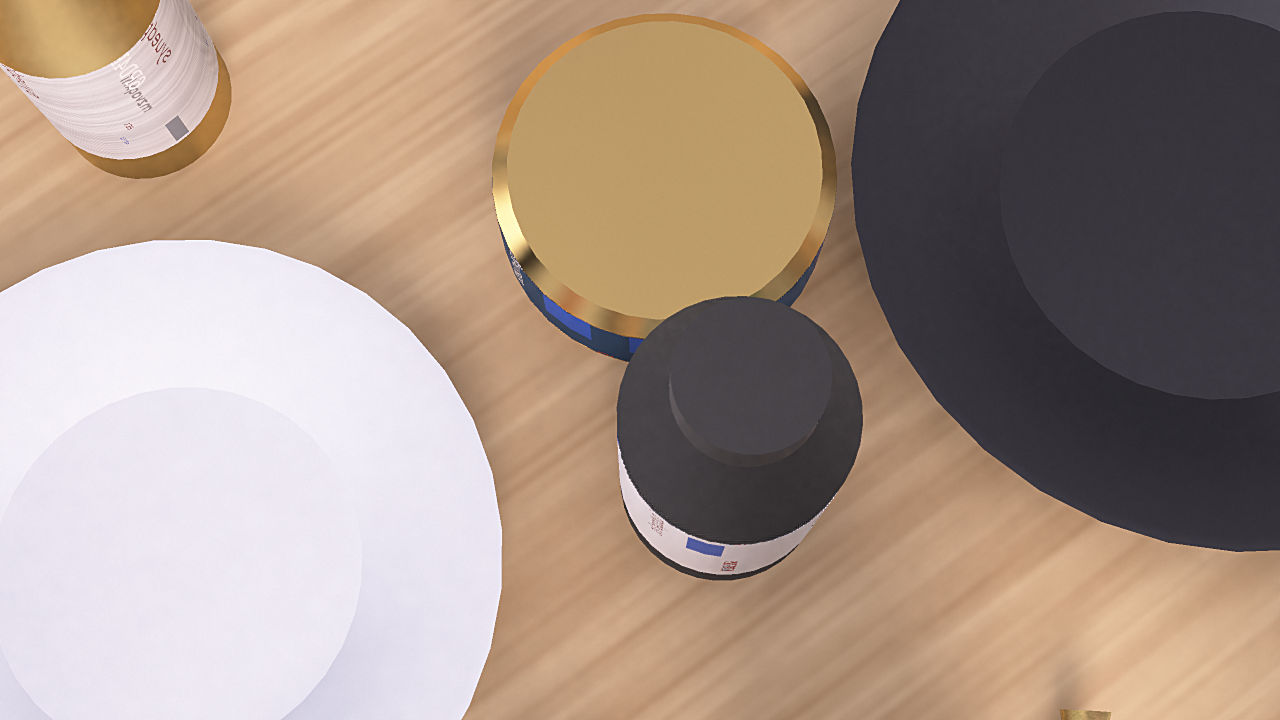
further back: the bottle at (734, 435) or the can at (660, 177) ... can
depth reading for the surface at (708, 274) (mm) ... 402
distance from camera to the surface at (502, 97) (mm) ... 450
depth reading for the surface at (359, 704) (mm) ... 403
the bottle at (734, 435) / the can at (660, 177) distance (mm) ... 116
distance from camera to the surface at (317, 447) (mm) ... 423
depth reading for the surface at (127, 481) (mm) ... 421
